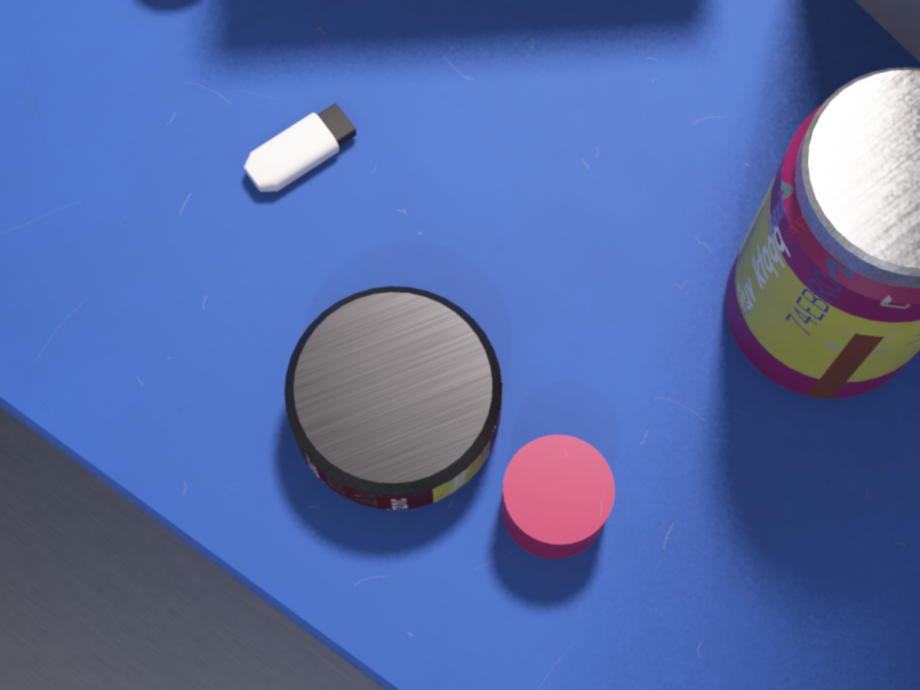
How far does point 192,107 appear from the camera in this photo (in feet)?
2.23

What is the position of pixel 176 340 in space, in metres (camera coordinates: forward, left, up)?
(0.649, 0.117, 0.002)

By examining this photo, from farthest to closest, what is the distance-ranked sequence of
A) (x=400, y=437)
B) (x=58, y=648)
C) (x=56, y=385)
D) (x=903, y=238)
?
(x=58, y=648) > (x=56, y=385) > (x=400, y=437) > (x=903, y=238)

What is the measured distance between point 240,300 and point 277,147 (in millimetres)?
67

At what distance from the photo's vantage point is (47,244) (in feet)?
2.17

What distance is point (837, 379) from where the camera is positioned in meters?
0.61

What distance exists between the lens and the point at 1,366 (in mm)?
646

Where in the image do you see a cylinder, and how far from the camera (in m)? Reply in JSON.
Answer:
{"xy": [556, 496], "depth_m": 0.597}

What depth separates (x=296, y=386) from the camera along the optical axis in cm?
60.7

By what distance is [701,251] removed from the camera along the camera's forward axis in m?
0.66

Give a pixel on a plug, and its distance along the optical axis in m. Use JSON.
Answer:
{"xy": [299, 149], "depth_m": 0.663}

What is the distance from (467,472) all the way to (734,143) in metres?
0.19

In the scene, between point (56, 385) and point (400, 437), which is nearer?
point (400, 437)

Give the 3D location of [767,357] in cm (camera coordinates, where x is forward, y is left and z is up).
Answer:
(62.1, -12.2, -0.5)

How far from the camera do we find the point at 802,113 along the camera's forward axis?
68.1 centimetres

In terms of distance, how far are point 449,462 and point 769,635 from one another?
14.3 centimetres

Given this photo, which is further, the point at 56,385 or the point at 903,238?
the point at 56,385

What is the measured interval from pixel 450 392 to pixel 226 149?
15.7 centimetres

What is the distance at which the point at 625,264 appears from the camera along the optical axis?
0.66 m
